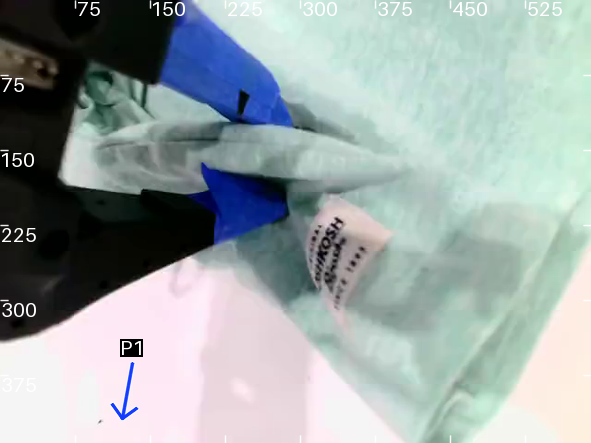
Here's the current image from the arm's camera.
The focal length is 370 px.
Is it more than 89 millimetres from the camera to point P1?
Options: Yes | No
Yes
